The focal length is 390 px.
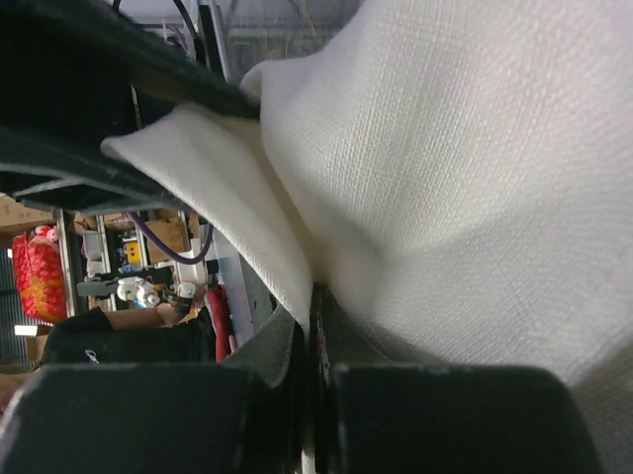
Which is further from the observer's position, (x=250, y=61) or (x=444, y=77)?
(x=250, y=61)

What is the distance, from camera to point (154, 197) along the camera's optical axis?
4.67 inches

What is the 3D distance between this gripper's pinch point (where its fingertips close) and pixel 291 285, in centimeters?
3.8

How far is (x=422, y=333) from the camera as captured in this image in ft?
0.315

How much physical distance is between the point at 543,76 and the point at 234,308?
1.949 ft

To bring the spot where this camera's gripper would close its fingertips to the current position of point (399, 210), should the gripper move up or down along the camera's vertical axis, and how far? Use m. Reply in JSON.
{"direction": "up", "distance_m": 0.028}

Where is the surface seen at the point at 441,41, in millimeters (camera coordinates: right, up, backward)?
(25, 38, -75)

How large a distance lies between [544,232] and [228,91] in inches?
3.64

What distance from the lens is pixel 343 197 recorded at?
0.355 ft

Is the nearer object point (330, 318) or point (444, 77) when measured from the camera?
point (444, 77)

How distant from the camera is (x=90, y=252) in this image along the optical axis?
123.32 inches

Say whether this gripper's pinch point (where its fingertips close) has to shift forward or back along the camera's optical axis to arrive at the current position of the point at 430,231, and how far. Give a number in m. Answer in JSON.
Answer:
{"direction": "back", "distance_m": 0.058}

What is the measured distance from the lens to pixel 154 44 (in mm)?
107

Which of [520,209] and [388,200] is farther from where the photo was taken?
[388,200]

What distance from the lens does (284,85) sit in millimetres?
115

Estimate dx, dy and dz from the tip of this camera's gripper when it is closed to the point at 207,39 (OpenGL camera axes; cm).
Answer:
(-10.2, 21.4, -22.4)

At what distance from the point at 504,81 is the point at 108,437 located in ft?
0.242

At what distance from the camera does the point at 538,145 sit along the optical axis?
62 mm

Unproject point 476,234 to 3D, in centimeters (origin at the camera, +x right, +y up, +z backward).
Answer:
(3.3, 0.1, -7.9)

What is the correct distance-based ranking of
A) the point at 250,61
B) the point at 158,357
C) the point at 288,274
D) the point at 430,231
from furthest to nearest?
the point at 158,357 → the point at 250,61 → the point at 288,274 → the point at 430,231

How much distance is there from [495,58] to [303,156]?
5.8 centimetres

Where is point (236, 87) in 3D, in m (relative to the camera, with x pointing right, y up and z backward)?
(-0.024, 0.046, -0.117)

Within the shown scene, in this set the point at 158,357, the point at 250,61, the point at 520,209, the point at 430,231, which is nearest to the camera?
the point at 520,209

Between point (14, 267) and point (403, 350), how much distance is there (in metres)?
3.802

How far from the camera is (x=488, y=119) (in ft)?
0.232

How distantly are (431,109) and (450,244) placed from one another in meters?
0.030

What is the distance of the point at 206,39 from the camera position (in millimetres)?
374
